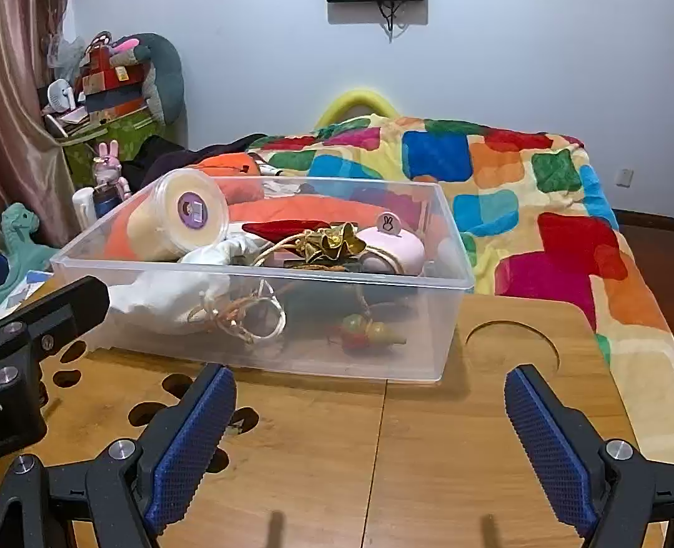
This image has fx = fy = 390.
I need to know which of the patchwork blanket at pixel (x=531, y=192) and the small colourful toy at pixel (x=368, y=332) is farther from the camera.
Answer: The more distant is the patchwork blanket.
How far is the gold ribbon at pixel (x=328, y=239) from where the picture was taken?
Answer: 25.4 cm or so.
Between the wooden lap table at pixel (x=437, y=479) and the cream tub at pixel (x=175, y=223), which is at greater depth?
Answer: Probably the cream tub.
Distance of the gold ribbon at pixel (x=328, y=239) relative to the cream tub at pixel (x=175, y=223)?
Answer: Roughly 10.7 cm.
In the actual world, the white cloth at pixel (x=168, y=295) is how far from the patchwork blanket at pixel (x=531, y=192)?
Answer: About 62.6 cm apart.
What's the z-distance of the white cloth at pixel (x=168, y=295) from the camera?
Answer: Depth: 20.4 cm.
